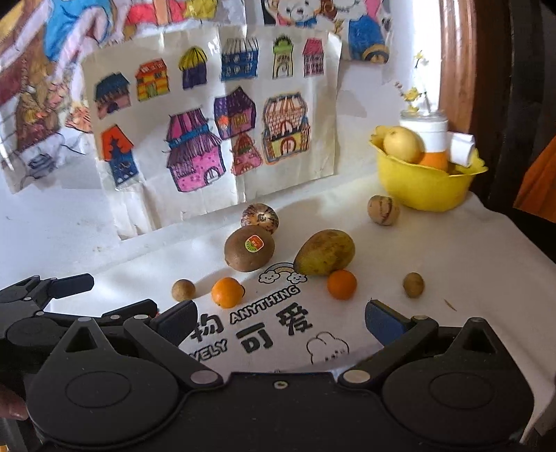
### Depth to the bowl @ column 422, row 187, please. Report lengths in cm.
It's 34.7 centimeters away.

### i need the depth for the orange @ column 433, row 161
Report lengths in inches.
That's 13.5 inches.

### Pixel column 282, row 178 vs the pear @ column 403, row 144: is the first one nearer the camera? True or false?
False

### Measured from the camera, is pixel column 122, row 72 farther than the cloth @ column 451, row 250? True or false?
False

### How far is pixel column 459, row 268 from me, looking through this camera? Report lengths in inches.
Depth: 11.6 inches.

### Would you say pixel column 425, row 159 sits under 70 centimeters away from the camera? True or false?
True

